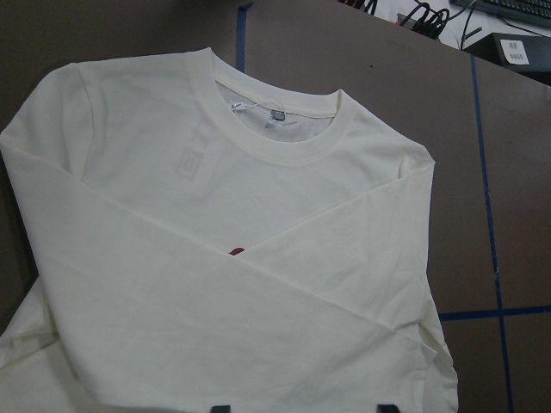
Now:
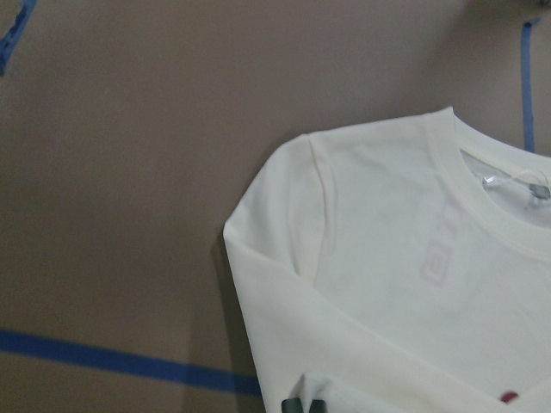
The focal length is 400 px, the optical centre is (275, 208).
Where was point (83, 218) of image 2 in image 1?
out of view
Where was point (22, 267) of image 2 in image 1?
out of view
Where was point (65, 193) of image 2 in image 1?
out of view
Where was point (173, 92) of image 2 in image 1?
out of view
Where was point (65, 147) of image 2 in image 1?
out of view
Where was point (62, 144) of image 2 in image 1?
out of view
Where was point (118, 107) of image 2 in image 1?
out of view
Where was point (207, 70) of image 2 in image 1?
out of view
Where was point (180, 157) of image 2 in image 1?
out of view
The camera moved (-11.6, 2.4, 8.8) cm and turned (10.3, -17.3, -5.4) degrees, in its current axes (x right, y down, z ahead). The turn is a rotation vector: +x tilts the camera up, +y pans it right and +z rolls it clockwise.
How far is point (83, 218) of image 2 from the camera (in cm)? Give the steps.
In image 1: out of view, so can't triangulate
Estimated depth ~ 23.3 cm
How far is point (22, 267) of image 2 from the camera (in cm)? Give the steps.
In image 1: out of view, so can't triangulate
Estimated depth ~ 21.7 cm
